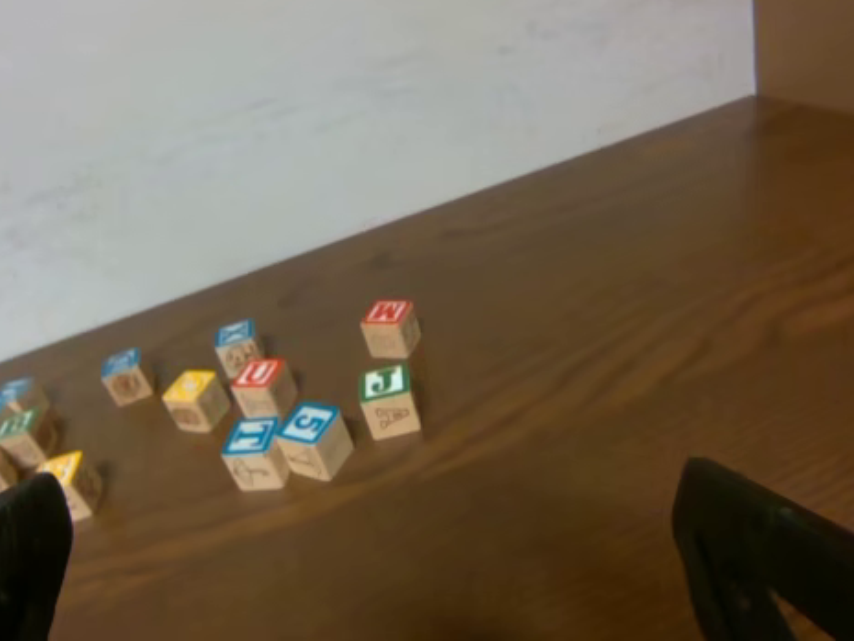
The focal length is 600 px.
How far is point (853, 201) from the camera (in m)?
0.424
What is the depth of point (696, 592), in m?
0.090
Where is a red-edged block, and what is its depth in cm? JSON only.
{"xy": [265, 384], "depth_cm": 39.1}
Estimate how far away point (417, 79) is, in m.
0.578
